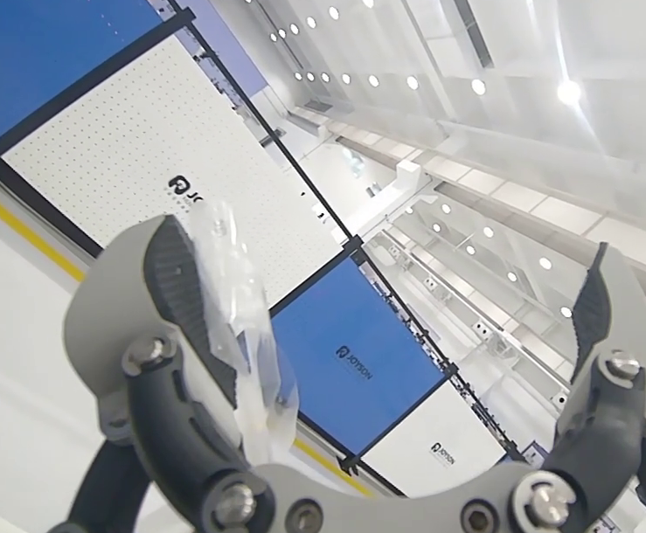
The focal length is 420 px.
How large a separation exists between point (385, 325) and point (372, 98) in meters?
14.103

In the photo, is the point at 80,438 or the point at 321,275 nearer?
the point at 80,438

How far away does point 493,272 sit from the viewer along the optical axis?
43.286ft

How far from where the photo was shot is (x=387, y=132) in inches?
597.39

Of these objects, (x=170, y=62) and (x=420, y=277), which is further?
(x=420, y=277)

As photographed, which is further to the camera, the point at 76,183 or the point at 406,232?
the point at 406,232

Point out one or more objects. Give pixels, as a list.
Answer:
- clear plastic bag (242, 307)

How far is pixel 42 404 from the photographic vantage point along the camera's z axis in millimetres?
1480

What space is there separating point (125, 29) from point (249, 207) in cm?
99.3

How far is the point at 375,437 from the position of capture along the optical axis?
3.257 meters

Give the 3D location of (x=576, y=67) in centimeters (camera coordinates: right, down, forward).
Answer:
(512.6, -405.8, 745.2)

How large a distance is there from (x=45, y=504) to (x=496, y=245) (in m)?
13.227

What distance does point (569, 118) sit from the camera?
8376 millimetres

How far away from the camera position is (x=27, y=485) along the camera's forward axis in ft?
4.093

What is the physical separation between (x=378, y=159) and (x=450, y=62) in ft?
16.314

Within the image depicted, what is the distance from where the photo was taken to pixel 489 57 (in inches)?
366.20

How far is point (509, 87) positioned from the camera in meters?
9.377

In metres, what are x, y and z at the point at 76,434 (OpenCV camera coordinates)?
(-0.789, 0.539, 1.509)
